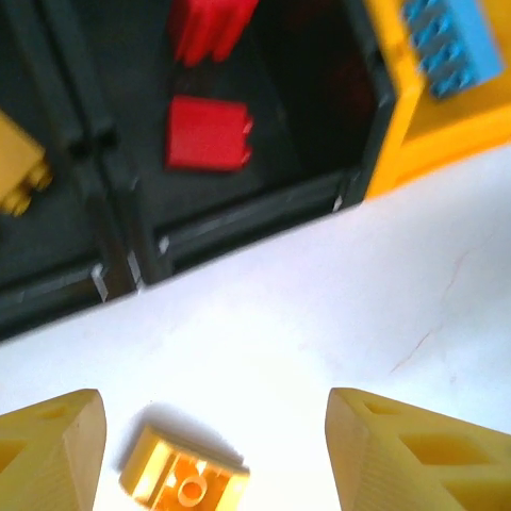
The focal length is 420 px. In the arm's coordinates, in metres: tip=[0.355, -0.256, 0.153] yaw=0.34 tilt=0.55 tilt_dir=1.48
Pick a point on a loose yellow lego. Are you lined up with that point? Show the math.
Loose yellow lego: pixel (184, 479)
Where the gripper would land: (151, 333)
Error right in the picture ≈ 0.014 m
Error up in the picture ≈ -0.070 m
Picture right, in the arm's axes = (cos(yaw), sin(yaw)) = (cos(0.34), sin(0.34)) = (0.943, 0.333)
Picture up, in the arm's axes = (-sin(yaw), cos(yaw)) = (-0.333, 0.943)
Move = error right × picture right + error up × picture up = 0.014 × (0.943, 0.333) + (-0.070) × (-0.333, 0.943) = (0.037, -0.061) m
Target = tip + move = (0.355, -0.256) + (0.037, -0.061) = (0.392, -0.317) m
Distance to move = √(0.037² + (-0.061)²) = 0.071 m
Lined up (within 0.02 m)? 0.071 ≥ 0.02, so no
